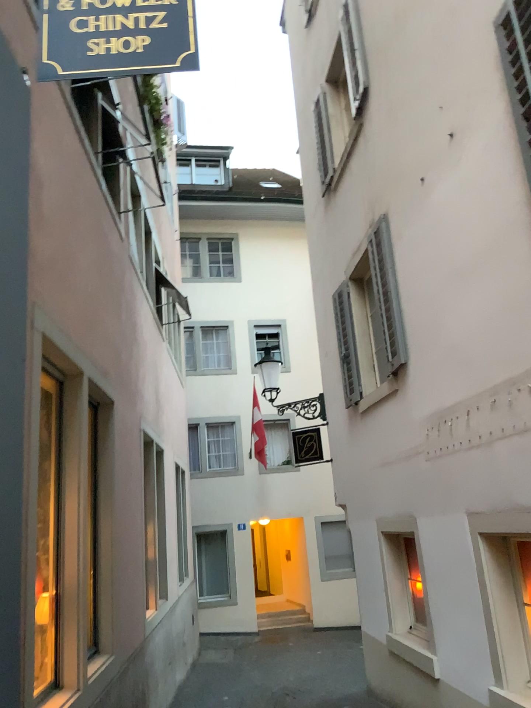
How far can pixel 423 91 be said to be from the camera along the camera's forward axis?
4957 mm

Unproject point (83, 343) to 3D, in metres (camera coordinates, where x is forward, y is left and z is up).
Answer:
(4.36, 1.34, 0.03)

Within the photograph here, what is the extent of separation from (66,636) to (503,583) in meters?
2.96

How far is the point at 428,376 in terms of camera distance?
4.94 meters

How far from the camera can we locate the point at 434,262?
188 inches

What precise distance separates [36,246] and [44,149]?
26.4 inches

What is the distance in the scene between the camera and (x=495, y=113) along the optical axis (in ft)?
12.2

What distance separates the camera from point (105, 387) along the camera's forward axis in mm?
4867

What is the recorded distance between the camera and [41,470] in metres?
3.95

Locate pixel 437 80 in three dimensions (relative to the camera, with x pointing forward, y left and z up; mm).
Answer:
(4660, -1361, 2099)

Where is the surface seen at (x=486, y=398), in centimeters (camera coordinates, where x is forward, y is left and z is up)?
(401, -151, -35)

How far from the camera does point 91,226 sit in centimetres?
492

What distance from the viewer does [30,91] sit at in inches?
136

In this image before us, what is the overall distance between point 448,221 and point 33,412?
3262 millimetres

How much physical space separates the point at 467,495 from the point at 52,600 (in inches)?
116

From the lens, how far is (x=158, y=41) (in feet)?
8.68
